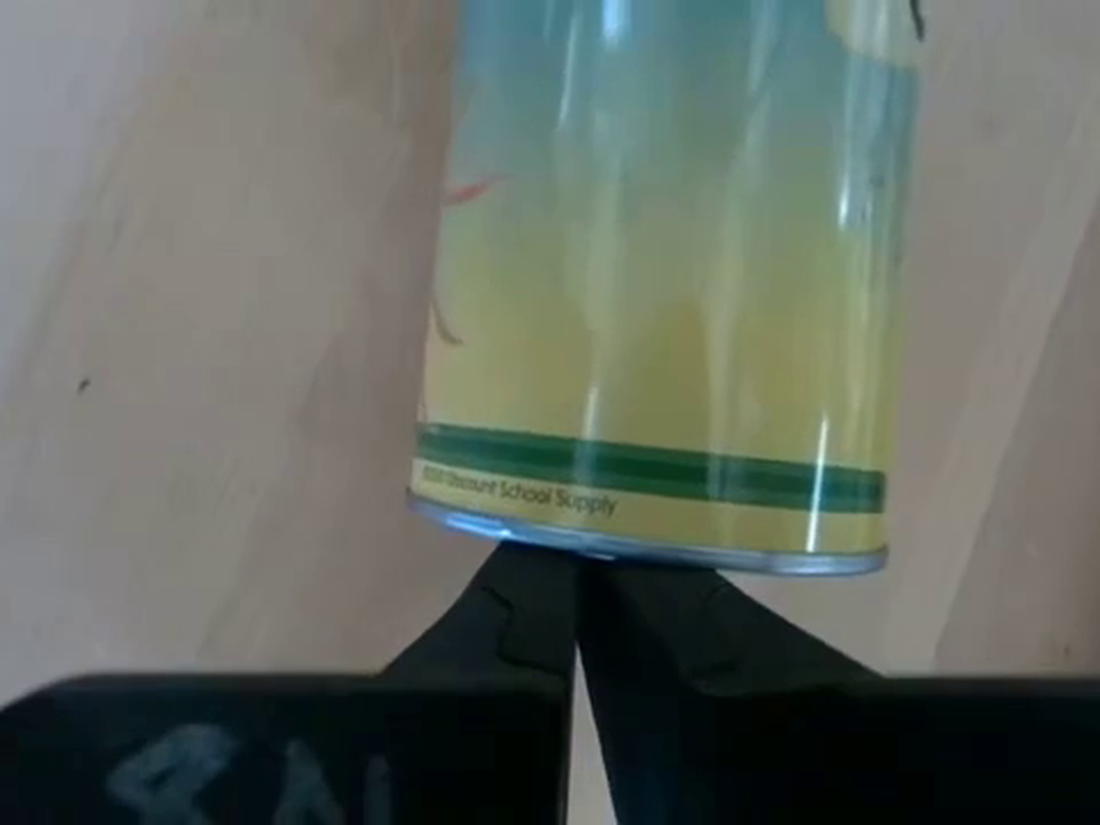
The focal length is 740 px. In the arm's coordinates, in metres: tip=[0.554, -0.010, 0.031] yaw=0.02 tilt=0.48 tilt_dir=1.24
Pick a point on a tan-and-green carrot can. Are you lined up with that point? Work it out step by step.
Tan-and-green carrot can: at (656, 409)
Where the gripper would land: (517, 519)
Error right in the picture ≈ 0.003 m
Error up in the picture ≈ 0.016 m
Picture right, in the arm's axes = (cos(yaw), sin(yaw)) = (cos(0.02), sin(0.02)) = (1.000, 0.020)
Picture up, in the arm's axes = (-sin(yaw), cos(yaw)) = (-0.020, 1.000)
Move = error right × picture right + error up × picture up = 0.003 × (1.000, 0.020) + 0.016 × (-0.020, 1.000) = (0.003, 0.016) m
Target = tip + move = (0.554, -0.010) + (0.003, 0.016) = (0.557, 0.006) m
Length of the move = √(0.003² + 0.016²) = 0.016 m
Lined up (within 0.02 m)? 0.016 < 0.02, so yes
